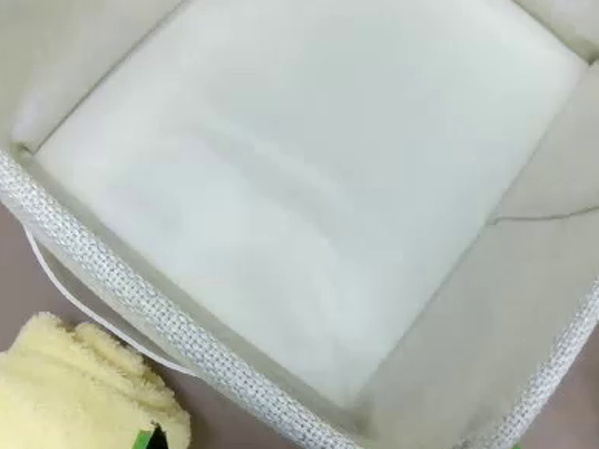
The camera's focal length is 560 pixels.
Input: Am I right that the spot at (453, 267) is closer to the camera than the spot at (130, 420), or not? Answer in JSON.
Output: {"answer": false}
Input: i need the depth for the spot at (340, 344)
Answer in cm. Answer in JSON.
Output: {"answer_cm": 24.9}
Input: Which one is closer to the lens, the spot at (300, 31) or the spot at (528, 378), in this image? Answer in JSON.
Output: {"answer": "spot at (528, 378)"}
